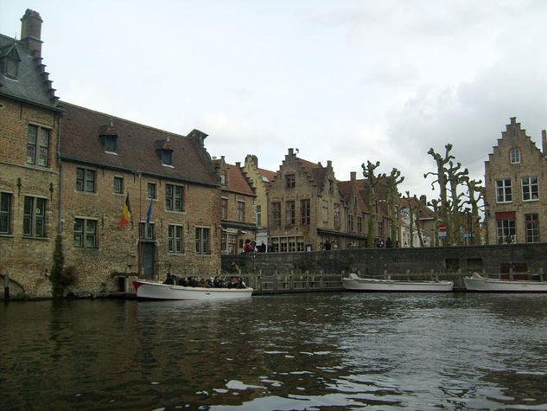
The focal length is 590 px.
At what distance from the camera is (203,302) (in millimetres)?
28688

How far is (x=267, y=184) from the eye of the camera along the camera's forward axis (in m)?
60.8

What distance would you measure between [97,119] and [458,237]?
29.0 meters

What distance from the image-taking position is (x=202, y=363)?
1080 cm

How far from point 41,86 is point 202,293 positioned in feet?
45.8

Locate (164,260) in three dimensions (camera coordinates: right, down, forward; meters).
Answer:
(-6.87, 3.49, 36.97)

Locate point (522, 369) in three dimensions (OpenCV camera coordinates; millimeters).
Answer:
(4369, 2883, 10281)

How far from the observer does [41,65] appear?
31859mm

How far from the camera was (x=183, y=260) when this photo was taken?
38531 mm

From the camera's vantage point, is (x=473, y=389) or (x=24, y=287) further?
(x=24, y=287)

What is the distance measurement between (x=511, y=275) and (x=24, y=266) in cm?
2937

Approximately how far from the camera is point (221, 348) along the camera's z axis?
12.8 m

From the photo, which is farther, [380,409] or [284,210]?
[284,210]

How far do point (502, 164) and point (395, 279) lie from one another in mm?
15331

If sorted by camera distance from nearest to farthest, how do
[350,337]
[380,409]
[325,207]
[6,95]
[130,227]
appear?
[380,409]
[350,337]
[6,95]
[130,227]
[325,207]

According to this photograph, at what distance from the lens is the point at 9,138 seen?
93.3 feet

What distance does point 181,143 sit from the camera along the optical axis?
43125mm

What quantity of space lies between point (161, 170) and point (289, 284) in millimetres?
11624

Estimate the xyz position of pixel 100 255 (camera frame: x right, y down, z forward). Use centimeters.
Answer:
(-970, 281, 3288)

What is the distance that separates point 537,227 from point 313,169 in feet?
72.6

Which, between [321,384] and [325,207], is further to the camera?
[325,207]

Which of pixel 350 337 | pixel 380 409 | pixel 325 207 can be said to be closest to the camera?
pixel 380 409

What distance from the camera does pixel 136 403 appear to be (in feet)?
25.6
